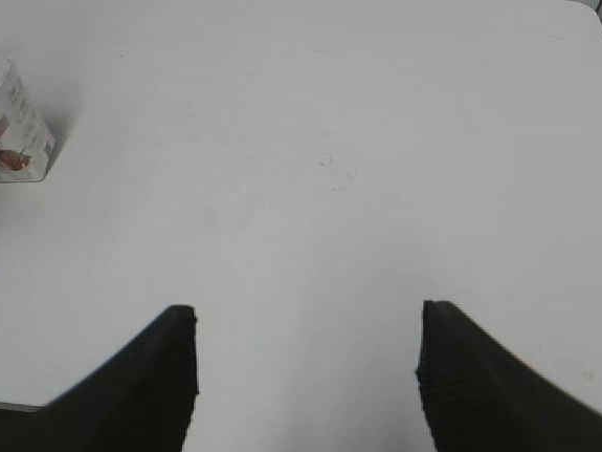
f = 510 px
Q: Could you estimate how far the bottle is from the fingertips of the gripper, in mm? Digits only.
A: 379
